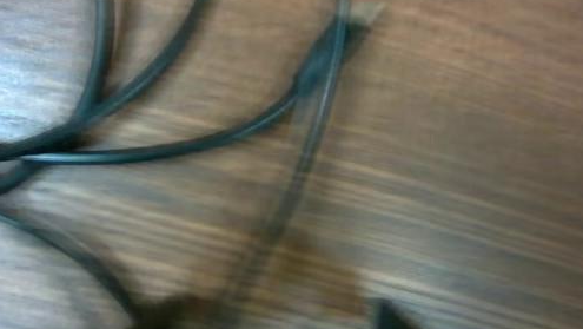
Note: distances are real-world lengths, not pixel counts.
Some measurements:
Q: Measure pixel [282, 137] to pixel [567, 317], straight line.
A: 9.8 cm
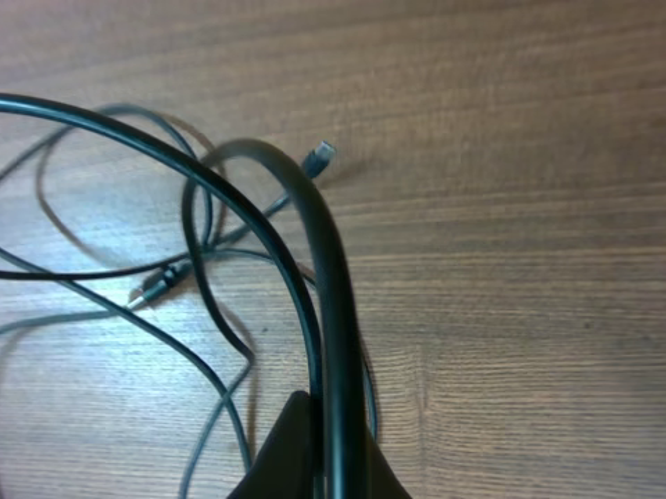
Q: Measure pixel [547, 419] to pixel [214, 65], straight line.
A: 25.2 cm
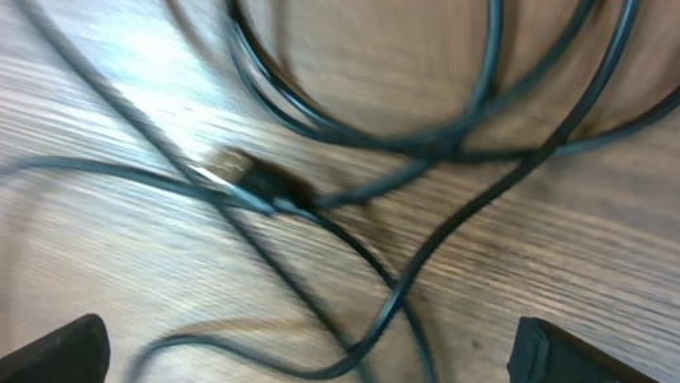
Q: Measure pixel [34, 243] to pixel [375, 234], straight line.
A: 13.6 cm
